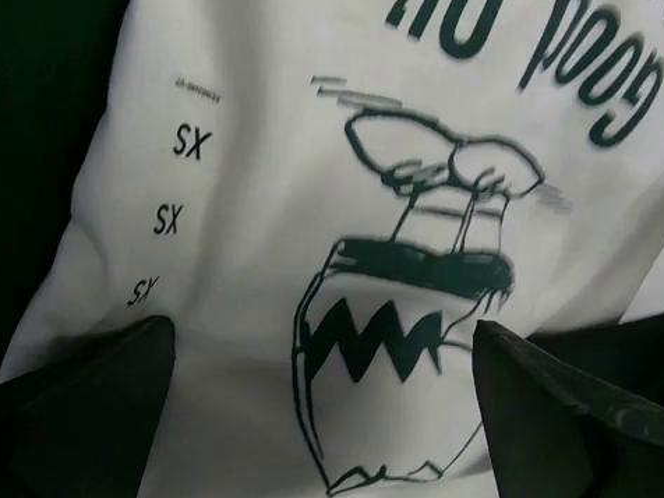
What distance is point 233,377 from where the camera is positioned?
15.4cm

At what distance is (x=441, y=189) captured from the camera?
163 millimetres

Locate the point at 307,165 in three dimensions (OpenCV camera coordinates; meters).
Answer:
(-0.006, -0.021, 0.138)

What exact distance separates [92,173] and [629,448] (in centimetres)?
10.5

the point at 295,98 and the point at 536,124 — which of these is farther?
the point at 536,124

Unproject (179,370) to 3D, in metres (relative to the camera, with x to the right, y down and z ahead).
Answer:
(-0.041, 0.033, 0.147)

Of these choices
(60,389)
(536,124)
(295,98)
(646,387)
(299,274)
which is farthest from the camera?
(646,387)

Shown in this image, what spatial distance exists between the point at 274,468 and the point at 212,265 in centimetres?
6.7

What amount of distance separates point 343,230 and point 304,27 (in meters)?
0.05

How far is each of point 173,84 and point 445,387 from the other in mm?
129

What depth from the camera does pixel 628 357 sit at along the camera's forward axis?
0.23 m

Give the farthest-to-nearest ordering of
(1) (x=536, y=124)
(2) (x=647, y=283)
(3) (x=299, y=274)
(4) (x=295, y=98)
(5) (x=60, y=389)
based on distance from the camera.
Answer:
(2) (x=647, y=283) > (1) (x=536, y=124) > (3) (x=299, y=274) > (4) (x=295, y=98) > (5) (x=60, y=389)

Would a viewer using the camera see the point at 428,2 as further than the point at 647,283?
No

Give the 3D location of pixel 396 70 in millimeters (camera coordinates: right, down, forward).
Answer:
(17, -46, 143)

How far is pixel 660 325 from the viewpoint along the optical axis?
22.8cm

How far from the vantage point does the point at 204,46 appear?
0.12 metres

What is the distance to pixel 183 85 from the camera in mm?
117

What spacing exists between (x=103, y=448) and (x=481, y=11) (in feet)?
0.46

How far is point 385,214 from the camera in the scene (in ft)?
0.51

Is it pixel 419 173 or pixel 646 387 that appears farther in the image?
pixel 646 387

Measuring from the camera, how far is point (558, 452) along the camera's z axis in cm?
8.9

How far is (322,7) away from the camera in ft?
0.41

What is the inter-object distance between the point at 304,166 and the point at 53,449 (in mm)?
82
